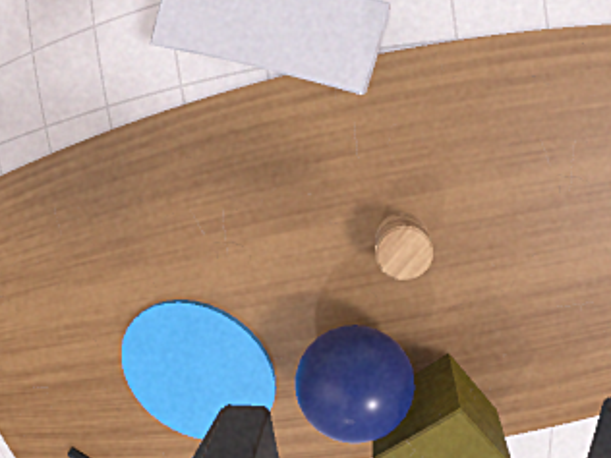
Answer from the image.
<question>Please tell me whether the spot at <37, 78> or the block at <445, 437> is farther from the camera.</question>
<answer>The spot at <37, 78>.</answer>
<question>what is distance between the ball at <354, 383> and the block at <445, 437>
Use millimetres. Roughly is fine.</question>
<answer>50 millimeters.</answer>
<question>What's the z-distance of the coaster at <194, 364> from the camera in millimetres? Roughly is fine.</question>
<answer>253 millimeters.</answer>
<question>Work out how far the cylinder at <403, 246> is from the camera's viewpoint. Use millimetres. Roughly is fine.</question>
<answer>196 millimeters.</answer>
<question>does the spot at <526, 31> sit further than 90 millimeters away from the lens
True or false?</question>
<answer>True.</answer>
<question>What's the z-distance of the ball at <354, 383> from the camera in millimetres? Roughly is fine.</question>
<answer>188 millimeters.</answer>
